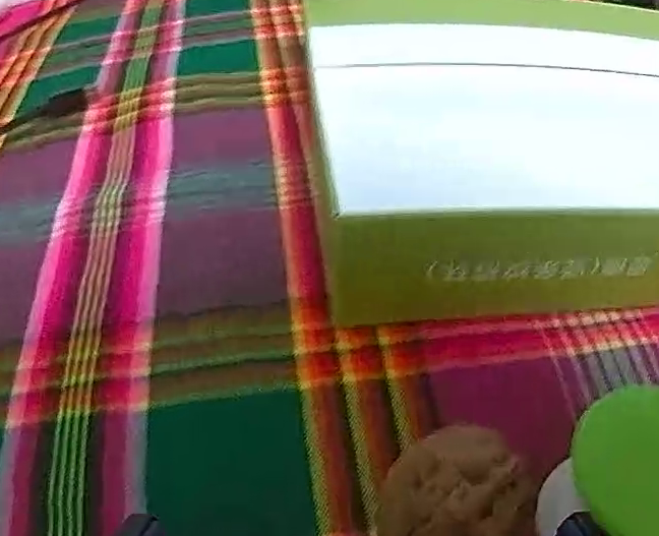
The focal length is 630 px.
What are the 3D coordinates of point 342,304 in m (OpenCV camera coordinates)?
(0.003, 0.009, 0.149)

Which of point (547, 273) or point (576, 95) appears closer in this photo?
point (547, 273)

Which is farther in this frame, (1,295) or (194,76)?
(194,76)

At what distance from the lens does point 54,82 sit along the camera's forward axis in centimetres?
26.9

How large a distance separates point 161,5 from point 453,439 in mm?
315

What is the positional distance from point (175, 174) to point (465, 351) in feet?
0.38

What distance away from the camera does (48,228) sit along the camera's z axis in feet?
0.63

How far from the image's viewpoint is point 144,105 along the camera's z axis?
0.794ft

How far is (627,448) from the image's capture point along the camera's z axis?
0.10 meters

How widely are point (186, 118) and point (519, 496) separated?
0.605ft

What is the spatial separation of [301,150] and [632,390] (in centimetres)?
14.1

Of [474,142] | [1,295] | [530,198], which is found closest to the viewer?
[1,295]

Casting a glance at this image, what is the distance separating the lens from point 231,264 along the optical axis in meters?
0.17

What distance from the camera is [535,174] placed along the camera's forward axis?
0.662 ft

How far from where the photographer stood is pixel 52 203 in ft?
0.66

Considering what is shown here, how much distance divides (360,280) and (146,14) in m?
0.26

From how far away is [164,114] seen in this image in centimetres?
23.5

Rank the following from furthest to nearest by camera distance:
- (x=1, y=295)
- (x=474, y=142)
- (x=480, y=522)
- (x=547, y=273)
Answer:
(x=474, y=142) > (x=1, y=295) > (x=547, y=273) > (x=480, y=522)

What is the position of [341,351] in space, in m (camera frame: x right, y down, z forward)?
(0.003, 0.020, 0.150)

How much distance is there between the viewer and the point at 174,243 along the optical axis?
0.18m

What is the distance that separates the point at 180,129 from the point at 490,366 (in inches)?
5.69

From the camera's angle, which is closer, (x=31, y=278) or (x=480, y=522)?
(x=480, y=522)

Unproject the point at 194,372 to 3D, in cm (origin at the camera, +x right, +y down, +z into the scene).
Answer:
(-3.3, 2.5, 14.8)
